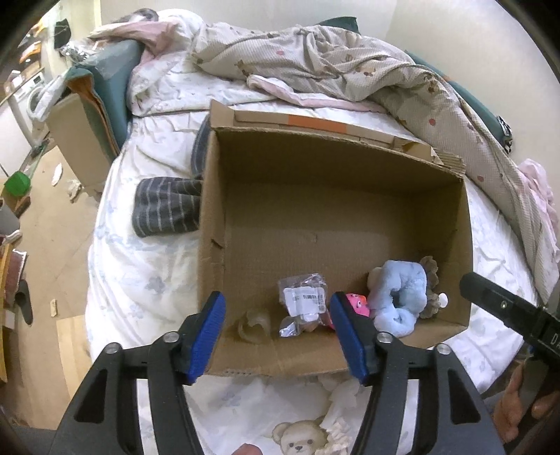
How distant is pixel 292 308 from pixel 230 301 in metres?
0.07

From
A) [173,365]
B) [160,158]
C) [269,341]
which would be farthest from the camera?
[160,158]

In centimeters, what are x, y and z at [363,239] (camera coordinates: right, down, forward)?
(10.9, 0.2, 25.8)

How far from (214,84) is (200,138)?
0.36 meters

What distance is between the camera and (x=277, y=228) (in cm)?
24.7

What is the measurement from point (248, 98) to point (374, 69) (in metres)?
0.38

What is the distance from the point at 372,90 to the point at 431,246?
0.51 m

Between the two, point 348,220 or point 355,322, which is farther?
point 348,220

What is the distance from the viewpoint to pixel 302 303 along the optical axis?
0.695 ft

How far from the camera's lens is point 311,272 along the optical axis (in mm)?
244

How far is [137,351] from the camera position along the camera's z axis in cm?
6.4

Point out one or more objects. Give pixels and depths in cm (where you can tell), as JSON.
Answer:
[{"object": "white label", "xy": [302, 300], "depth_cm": 21.3}, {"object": "rumpled beige quilt", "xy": [333, 59], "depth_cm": 49.3}, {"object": "striped grey garment", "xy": [168, 207], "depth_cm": 25.5}, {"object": "cardboard box", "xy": [315, 209], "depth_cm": 25.5}, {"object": "green container", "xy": [15, 184]}]

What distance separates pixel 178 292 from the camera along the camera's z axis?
0.23m

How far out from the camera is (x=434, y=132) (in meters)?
0.47

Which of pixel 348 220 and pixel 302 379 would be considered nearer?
pixel 302 379

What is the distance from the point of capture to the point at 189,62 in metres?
0.54

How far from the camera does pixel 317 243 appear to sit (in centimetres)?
25.0

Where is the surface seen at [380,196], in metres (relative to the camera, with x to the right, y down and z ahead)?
(0.142, -0.058, 0.271)
